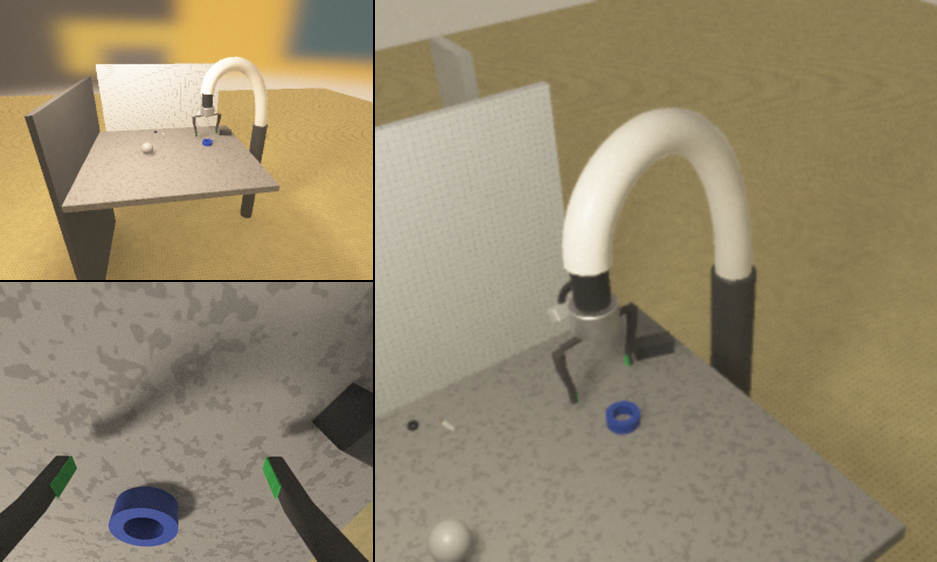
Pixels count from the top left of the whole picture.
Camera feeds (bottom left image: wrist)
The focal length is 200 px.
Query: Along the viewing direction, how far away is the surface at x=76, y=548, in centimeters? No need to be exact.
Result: 21 cm
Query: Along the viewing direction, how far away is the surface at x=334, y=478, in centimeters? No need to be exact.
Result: 16 cm
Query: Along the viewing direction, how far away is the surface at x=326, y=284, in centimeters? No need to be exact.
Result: 9 cm
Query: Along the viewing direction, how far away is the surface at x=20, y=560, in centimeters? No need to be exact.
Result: 22 cm
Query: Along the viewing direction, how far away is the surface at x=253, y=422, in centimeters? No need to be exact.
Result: 13 cm
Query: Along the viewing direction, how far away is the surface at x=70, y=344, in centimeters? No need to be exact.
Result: 10 cm
